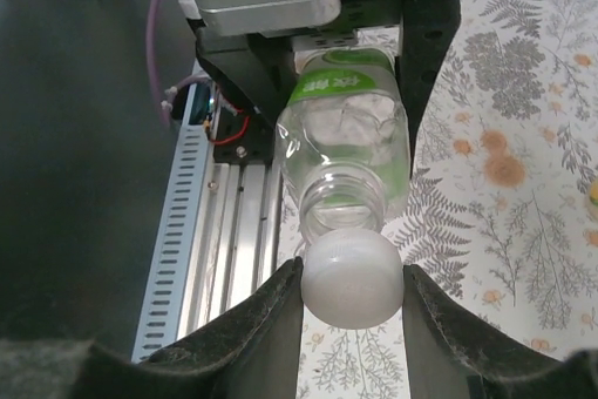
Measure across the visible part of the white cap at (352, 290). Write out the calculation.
Real span: about 3.1 cm
Edges: (352, 229), (352, 328)
Span in pixels = 328 - 229 = 99 px
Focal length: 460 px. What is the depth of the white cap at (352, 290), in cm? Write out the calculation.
Depth = focal length * real span / span in pixels = 460 * 3.1 / 99 = 14.4 cm
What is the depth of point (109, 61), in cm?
63.3
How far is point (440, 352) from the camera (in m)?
0.080
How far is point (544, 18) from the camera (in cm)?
64.7
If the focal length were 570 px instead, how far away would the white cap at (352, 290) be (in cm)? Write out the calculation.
Depth = focal length * real span / span in pixels = 570 * 3.1 / 99 = 17.8 cm
